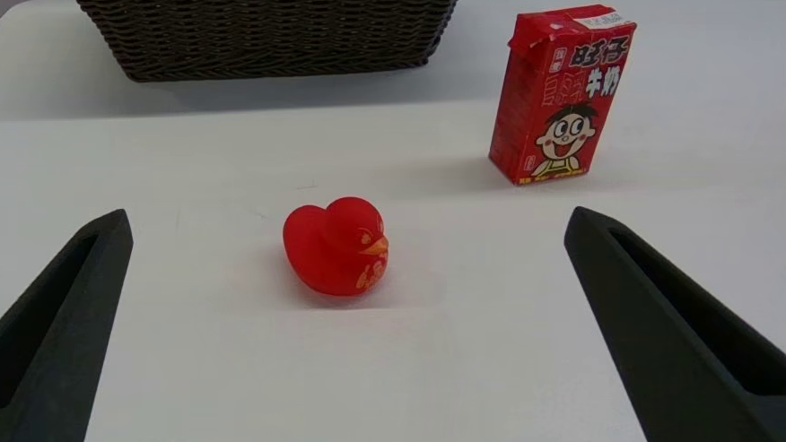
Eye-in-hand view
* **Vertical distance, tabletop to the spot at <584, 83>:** 2.3 inches.
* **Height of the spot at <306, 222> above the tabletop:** 1.0 inches.
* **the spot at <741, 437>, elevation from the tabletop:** 4.9 inches.
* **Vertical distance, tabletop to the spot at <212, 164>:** 0.0 inches.
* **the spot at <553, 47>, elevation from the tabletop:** 3.1 inches.
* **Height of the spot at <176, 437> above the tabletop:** 0.0 inches.
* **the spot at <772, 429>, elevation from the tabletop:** 5.0 inches.
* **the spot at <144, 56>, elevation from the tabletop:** 0.9 inches.
